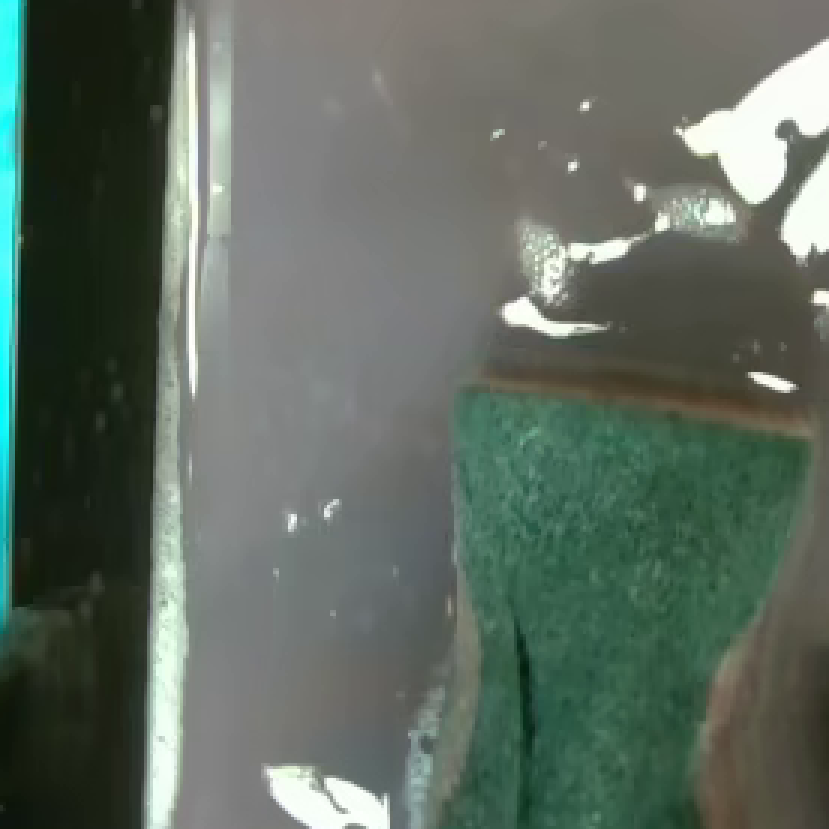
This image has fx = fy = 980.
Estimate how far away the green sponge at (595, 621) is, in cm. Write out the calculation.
Physical span: about 4.4 cm
Endpoints: (458, 611), (746, 632)
Span in the image = sqrt((746 - 458)^2 + (632 - 611)^2) = 289 px
Distance = focal length * physical span / span in the image = 980 * 4.4 / 289 = 14.9 cm
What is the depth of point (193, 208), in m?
0.184
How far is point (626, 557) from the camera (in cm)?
14.5
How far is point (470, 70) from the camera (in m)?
0.172
